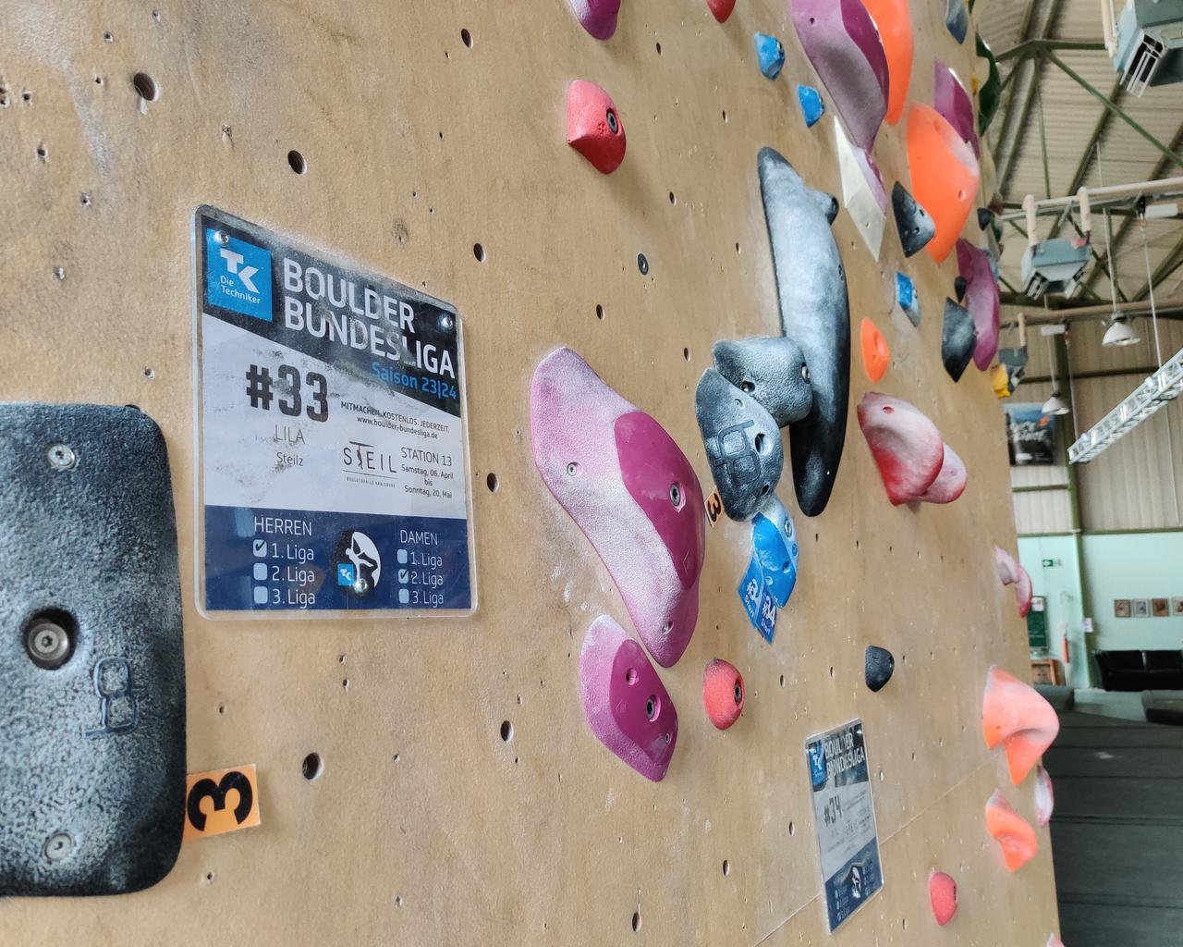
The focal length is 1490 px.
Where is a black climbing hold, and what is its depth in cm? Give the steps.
Position in the image: (769, 375)
Opposite edges: (716, 342), (811, 405)
Size in pixels = √((811 - 716)² + (405 - 342)²) = 114 px
True size ≈ 11.6 cm
Distance = focal length × true size / size in pixels = 1490 × 11.6 / 114 = 151.6 cm
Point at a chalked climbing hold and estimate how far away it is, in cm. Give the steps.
Position in the image: (811, 318)
Opposite edges: (775, 152), (824, 507)
Size in pixels = √((824 - 775)² + (507 - 152)²) = 358 px
True size ≈ 40.3 cm
Distance = focal length × true size / size in pixels = 1490 × 40.3 / 358 = 167.7 cm
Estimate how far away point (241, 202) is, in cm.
106.1
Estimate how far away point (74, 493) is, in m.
0.954
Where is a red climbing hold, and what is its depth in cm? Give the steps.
Position in the image: (1017, 721)
Opposite edges: (996, 666), (1031, 766)
Size in pixels = √((1031 - 996)² + (766 - 666)²) = 106 px
True size ≈ 17.0 cm
Distance = focal length × true size / size in pixels = 1490 × 17.0 / 106 = 239.0 cm
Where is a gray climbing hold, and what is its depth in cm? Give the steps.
Position in the image: (738, 444)
Opposite edges: (713, 368), (757, 510)
Size in pixels = √((757 - 713)² + (510 - 368)²) = 149 px
True size ≈ 14.8 cm
Distance = focal length × true size / size in pixels = 1490 × 14.8 / 149 = 148.0 cm
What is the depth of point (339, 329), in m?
1.097
